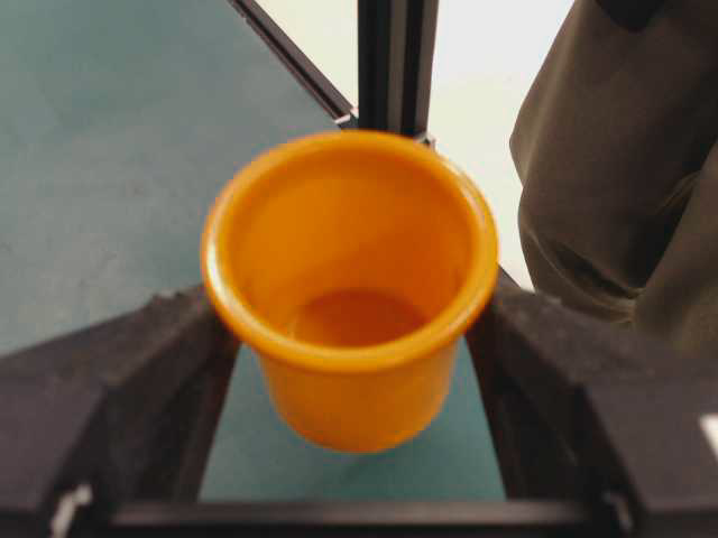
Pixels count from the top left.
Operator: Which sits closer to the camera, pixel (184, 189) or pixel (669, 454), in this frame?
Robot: It's pixel (669, 454).
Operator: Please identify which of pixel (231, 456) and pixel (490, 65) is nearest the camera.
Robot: That's pixel (231, 456).
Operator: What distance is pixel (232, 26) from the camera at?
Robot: Somewhere near 321 mm.
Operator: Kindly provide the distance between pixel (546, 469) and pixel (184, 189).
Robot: Roughly 178 mm.
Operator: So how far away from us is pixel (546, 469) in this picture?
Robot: Depth: 117 mm.
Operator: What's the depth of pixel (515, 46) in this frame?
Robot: About 1447 mm from the camera.
